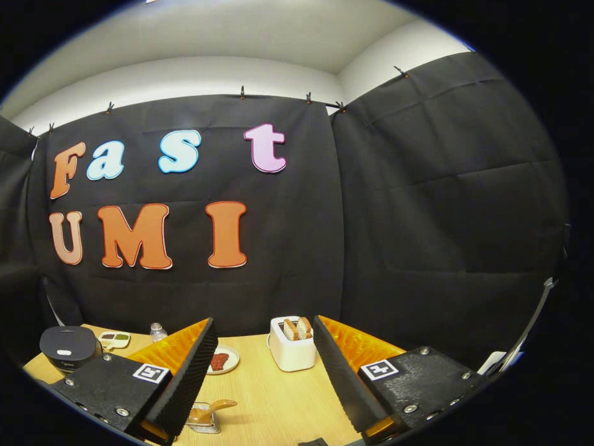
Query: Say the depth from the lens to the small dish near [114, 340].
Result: About 48.4 cm.
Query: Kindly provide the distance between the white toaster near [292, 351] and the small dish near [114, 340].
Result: About 81.0 cm.
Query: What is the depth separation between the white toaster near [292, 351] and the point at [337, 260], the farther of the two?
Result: About 48.0 cm.
